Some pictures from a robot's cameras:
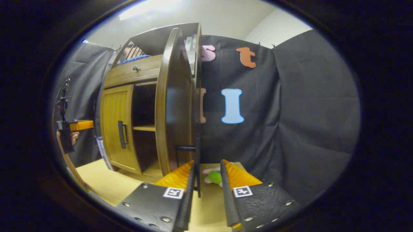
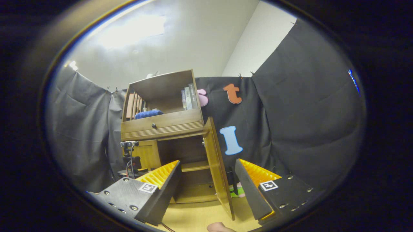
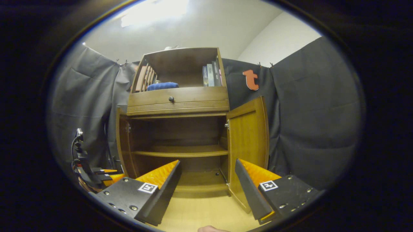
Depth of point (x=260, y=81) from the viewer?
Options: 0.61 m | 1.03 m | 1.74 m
1.03 m

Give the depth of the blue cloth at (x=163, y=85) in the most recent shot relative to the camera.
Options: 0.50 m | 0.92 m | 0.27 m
0.50 m

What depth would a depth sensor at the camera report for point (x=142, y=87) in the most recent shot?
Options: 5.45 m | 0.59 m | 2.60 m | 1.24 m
0.59 m

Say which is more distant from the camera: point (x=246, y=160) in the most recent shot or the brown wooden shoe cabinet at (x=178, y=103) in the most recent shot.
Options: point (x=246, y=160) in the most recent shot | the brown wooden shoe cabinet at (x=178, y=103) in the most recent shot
the brown wooden shoe cabinet at (x=178, y=103) in the most recent shot

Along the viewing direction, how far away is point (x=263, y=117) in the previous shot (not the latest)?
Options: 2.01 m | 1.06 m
1.06 m

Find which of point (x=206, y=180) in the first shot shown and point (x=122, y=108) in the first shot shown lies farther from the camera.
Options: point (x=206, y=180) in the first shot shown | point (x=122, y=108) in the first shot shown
point (x=206, y=180) in the first shot shown

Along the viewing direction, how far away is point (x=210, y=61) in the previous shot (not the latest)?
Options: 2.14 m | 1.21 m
2.14 m

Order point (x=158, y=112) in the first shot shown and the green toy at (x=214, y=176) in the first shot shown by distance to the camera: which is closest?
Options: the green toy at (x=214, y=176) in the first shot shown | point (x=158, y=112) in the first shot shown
point (x=158, y=112) in the first shot shown

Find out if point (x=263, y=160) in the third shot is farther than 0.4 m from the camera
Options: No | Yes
No

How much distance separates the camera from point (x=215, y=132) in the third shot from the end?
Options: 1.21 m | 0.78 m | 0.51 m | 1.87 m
0.78 m

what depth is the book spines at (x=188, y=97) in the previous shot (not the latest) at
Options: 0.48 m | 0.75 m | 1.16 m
0.75 m

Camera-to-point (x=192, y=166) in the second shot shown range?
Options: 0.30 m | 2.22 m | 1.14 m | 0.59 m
0.59 m

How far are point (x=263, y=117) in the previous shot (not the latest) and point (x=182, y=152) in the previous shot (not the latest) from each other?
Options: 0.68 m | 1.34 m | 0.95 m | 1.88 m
0.95 m

